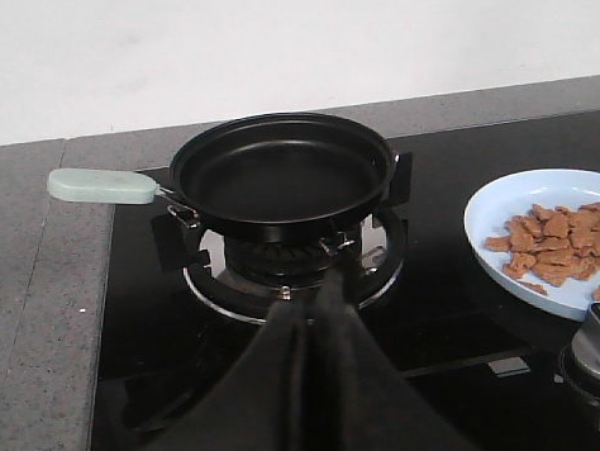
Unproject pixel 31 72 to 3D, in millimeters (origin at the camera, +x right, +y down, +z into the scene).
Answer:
(-277, -158, 650)

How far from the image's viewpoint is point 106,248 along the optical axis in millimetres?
530

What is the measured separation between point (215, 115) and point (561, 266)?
421 millimetres

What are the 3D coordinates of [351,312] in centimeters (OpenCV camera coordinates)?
(0.9, 1.5, 11.0)

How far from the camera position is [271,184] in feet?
1.54

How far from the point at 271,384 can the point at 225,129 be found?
43.2cm

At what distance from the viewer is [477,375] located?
0.40 m

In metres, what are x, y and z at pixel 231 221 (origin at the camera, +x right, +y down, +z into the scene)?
(-0.043, -0.003, 0.392)

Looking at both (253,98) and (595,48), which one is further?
(595,48)

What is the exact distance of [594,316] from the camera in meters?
0.38

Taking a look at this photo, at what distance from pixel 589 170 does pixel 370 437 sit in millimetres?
591

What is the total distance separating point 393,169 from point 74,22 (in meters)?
0.39

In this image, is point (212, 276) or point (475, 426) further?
point (212, 276)

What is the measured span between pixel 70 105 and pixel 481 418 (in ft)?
1.74

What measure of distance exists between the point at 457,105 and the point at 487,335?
1.246ft

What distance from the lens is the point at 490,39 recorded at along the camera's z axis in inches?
28.73

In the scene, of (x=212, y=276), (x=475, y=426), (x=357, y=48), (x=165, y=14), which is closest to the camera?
(x=475, y=426)

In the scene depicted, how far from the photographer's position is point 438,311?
0.44m

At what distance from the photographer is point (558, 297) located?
44.3 centimetres

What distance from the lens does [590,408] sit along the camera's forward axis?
1.217 ft

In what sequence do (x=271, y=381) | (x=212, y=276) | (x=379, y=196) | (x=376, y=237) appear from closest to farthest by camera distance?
(x=271, y=381)
(x=379, y=196)
(x=212, y=276)
(x=376, y=237)

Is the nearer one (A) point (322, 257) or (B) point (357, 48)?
(A) point (322, 257)

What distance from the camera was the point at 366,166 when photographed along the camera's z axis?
0.47 metres
